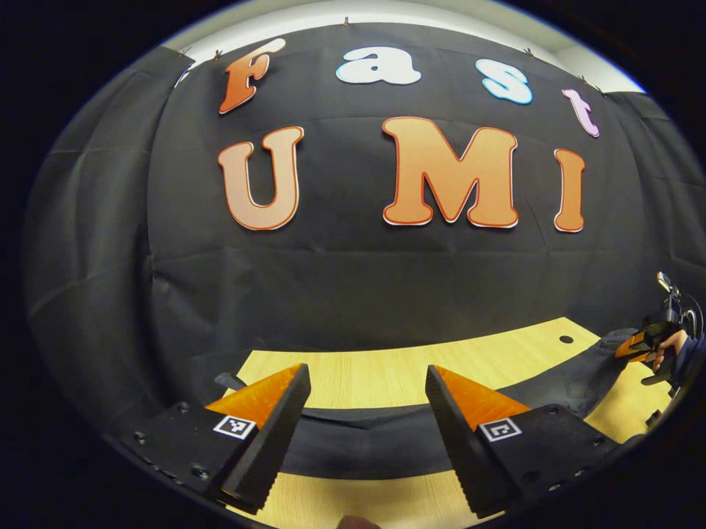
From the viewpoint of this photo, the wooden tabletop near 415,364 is 62.6 centimetres away.
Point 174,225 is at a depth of 64.2 centimetres.
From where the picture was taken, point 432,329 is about 71.4 centimetres away.
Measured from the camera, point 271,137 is 58.0 centimetres away.
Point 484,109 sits 49.7 centimetres from the camera.
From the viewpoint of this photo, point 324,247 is 65.4 centimetres away.
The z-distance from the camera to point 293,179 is 61.5 centimetres.
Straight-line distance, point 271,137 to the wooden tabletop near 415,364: 88.3 centimetres.
